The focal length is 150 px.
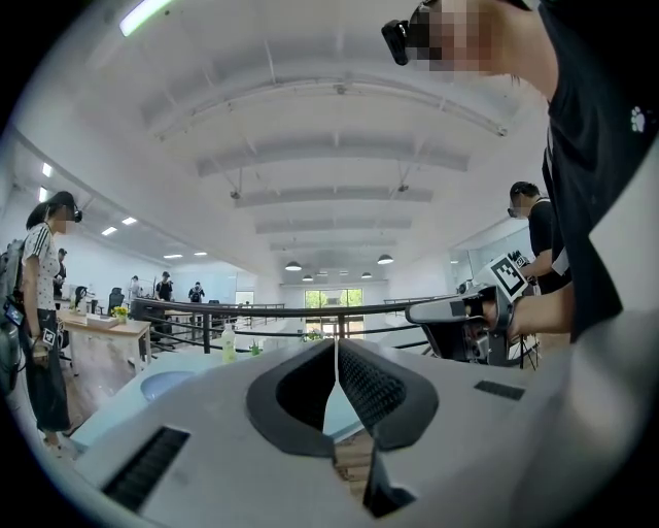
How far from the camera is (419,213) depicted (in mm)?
4633

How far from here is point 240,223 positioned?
13.960 feet

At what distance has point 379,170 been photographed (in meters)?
3.138

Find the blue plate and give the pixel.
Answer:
(166, 385)

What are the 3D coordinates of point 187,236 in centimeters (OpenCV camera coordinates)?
(-278.4, -50.8, 234.7)

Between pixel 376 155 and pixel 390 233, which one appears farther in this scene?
pixel 390 233

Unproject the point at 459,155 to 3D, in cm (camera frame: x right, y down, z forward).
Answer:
(266.0, -224.9, 229.7)

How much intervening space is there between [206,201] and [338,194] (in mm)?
3173

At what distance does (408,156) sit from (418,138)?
1.301 ft

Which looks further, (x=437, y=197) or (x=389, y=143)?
(x=437, y=197)

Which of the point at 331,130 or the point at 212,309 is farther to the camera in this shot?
the point at 331,130

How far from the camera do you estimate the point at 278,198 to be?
150.17 inches

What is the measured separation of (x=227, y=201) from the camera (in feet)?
11.511

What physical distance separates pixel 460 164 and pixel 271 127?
3869 millimetres

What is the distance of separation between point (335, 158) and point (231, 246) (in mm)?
3464

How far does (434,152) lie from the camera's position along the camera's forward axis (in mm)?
2371

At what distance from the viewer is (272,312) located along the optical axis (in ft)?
4.344

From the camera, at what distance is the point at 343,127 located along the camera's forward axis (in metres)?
2.075
